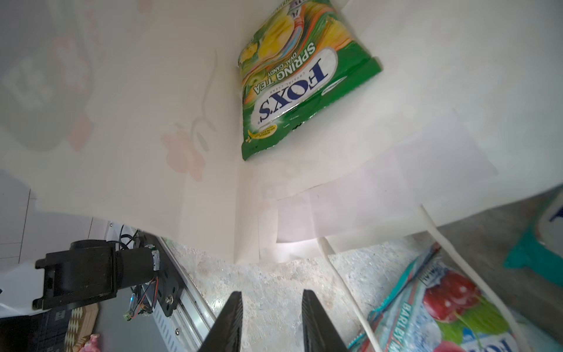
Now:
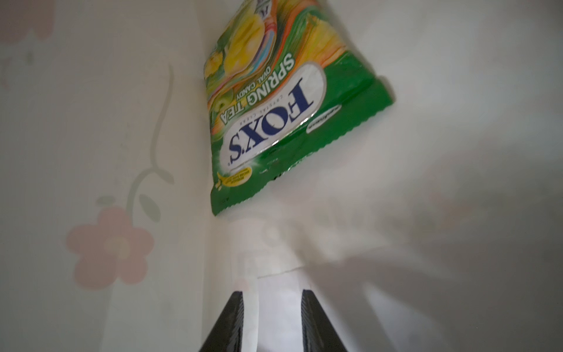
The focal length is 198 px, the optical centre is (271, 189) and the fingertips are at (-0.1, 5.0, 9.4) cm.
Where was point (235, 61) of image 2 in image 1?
[268, 49]
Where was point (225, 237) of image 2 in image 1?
[253, 175]
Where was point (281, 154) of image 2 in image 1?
[301, 111]
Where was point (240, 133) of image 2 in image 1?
[269, 99]
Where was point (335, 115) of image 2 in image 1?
[341, 82]
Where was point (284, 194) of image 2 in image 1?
[300, 143]
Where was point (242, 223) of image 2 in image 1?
[266, 165]
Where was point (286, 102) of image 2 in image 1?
[307, 76]
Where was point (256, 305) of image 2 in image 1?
[275, 216]
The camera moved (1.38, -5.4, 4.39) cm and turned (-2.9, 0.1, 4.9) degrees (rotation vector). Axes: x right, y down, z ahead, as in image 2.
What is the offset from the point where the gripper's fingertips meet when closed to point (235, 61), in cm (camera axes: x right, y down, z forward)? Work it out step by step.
Match in image 1: (268, 49)
Lens distortion: small, but non-square pixels can throw off triangulation
Depth ≈ 16.6 cm
Right of the camera ≈ -3.0 cm
Down from the camera ≈ -10.1 cm
From the fingertips = (right, down, depth) − fingertips = (-3.0, -10.1, 16.6) − (-0.1, 5.0, 9.4) = (-2.9, -15.1, 7.2) cm
Between the fingers? no
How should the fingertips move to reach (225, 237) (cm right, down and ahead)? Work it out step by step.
Match in image 1: (253, 175)
Lens distortion: small
Corrected for the turn = (253, 175) rotated by (2.9, -0.1, -4.9) degrees = (251, 167)
Shift in y = 167 − 237 = -70 px
Pixels from centre = 167 − 189 = -22 px
Depth = (focal length × move down − pixels from centre × move ahead) ÷ shift = (198 × (-5.4) − (-22) × 4.39) ÷ (-70) = (-1069.2 − (-96.58)) ÷ (-70) = -972.62 ÷ (-70) = 13.9 cm
Right of the camera ≈ -3.2 cm
Down from the camera ≈ 3.1 cm
From the fingertips = (right, down, depth) − fingertips = (-3.2, 3.1, 13.9) − (-0.1, 5.0, 9.4) = (-3.1, -1.9, 4.5) cm
Between the fingers? no
